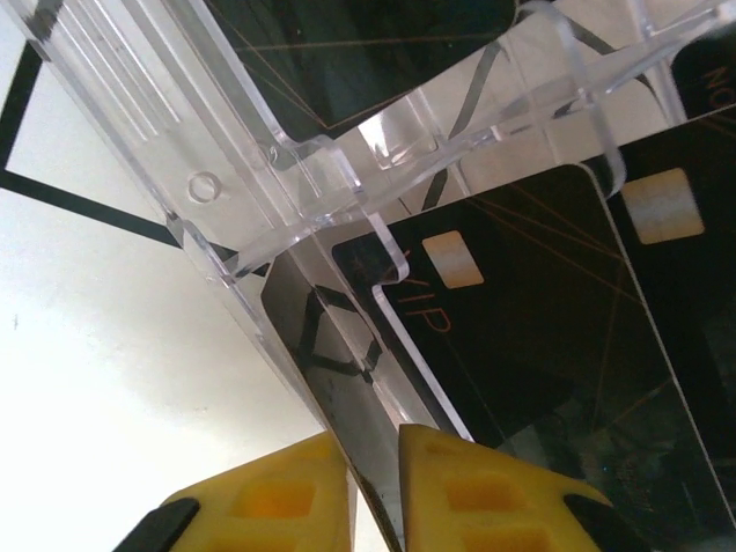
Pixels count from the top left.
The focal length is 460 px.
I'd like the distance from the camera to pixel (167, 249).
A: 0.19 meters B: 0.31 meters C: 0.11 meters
C
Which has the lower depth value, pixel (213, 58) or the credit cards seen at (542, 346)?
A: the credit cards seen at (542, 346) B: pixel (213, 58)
A
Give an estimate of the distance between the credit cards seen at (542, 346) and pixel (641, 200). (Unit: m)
0.03 meters.
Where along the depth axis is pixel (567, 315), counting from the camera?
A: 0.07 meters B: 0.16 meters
A
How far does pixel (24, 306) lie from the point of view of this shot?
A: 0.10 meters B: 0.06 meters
A
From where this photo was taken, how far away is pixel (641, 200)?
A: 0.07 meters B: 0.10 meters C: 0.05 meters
A
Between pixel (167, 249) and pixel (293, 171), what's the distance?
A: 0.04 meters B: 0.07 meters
A
